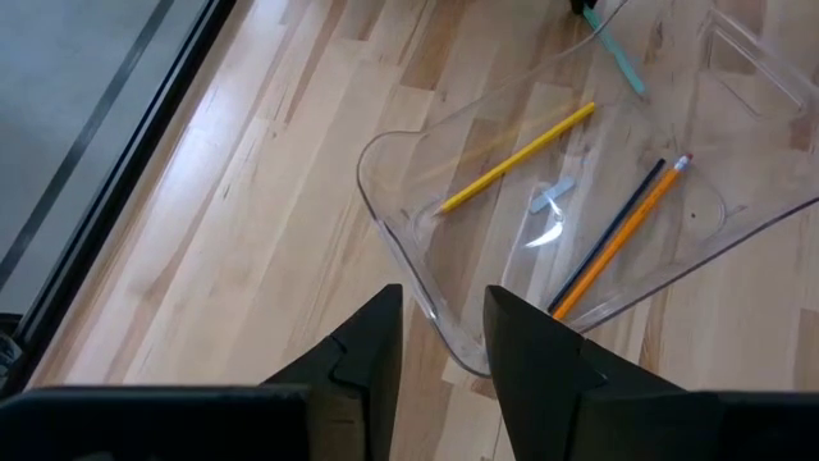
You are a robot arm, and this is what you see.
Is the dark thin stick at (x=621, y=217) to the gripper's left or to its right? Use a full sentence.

Horizontally, the dark thin stick at (x=621, y=217) is offset from the gripper to the right.

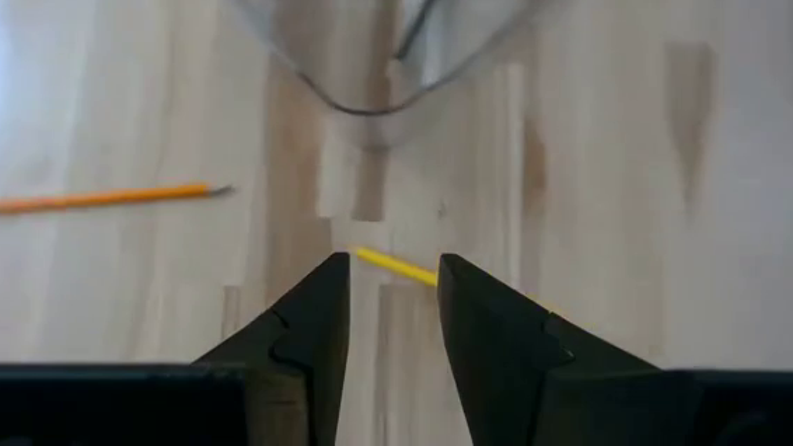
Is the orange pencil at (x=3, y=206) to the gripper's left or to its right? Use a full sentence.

Horizontally, the orange pencil at (x=3, y=206) is offset from the gripper to the left.

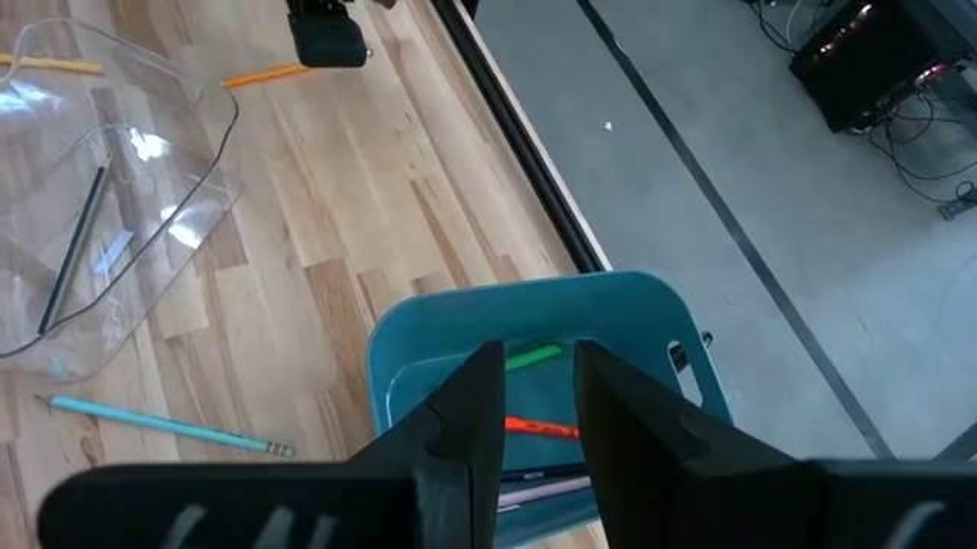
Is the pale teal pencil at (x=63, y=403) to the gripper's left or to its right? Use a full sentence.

Horizontally, the pale teal pencil at (x=63, y=403) is offset from the gripper to the left.

